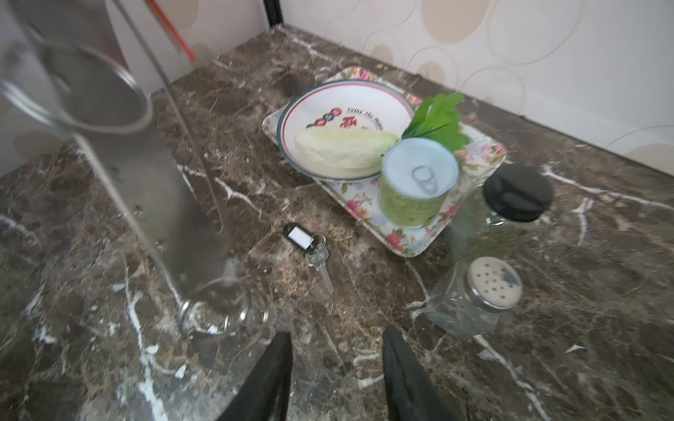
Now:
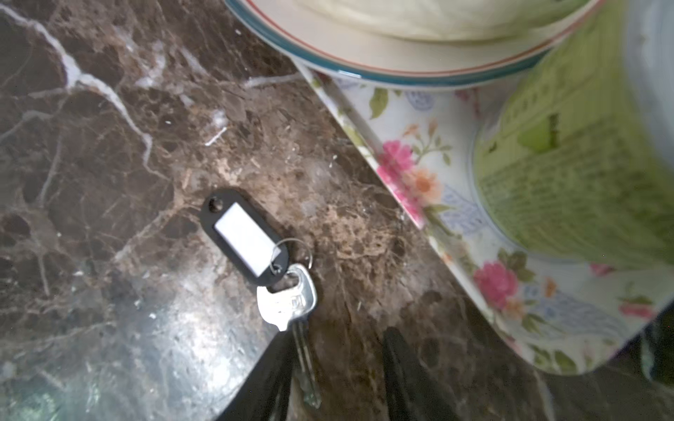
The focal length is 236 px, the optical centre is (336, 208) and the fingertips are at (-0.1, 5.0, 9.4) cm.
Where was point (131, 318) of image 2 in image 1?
[256, 273]
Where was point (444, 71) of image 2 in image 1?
[364, 175]
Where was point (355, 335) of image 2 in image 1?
[344, 266]
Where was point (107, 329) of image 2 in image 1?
[247, 278]
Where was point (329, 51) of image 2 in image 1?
[324, 174]
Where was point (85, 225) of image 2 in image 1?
[237, 242]
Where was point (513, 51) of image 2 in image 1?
[379, 168]
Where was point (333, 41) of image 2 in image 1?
[326, 171]
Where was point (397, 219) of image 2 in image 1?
[356, 225]
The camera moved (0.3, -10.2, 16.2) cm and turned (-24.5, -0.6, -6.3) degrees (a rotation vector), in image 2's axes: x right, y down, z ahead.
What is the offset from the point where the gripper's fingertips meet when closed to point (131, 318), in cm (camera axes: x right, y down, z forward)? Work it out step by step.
In image 1: (256, 273)
Lens distortion: small
Corrected for the turn = (256, 273) rotated by (24.5, 0.6, 6.3) degrees = (259, 161)
Shift in y = 161 - 318 = -157 px
Pixels from centre = 161 - 208 = -47 px
Depth = (focal length * move down - pixels from centre * move ahead) / shift = (236 * (-10.2) - (-47) * 16.2) / (-157) = (-2407.2 - (-761.4)) / (-157) = -1645.8 / (-157) = 10.5 cm
Right of the camera ~ -9.2 cm
Down from the camera ~ 4.6 cm
From the fingertips = (right, down, depth) - fingertips = (-9.2, 4.6, 10.5) - (-0.1, 5.0, 9.4) = (-9.1, -0.4, 1.1) cm
Between the fingers? no
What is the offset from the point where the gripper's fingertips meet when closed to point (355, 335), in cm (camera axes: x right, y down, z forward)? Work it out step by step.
In image 1: (344, 266)
Lens distortion: small
Corrected for the turn = (344, 266) rotated by (24.5, 0.6, 6.3) degrees = (346, 164)
Shift in y = 164 - 335 = -171 px
Pixels from centre = 164 - 208 = -44 px
Depth = (focal length * move down - pixels from centre * move ahead) / shift = (236 * (-10.2) - (-44) * 16.2) / (-171) = (-2407.2 - (-712.8)) / (-171) = -1694.4 / (-171) = 9.9 cm
Right of the camera ~ 0.8 cm
Down from the camera ~ 5.0 cm
From the fingertips = (right, down, depth) - fingertips = (0.8, 5.0, 9.9) - (-0.1, 5.0, 9.4) = (0.9, 0.0, 0.5) cm
Between the fingers? yes
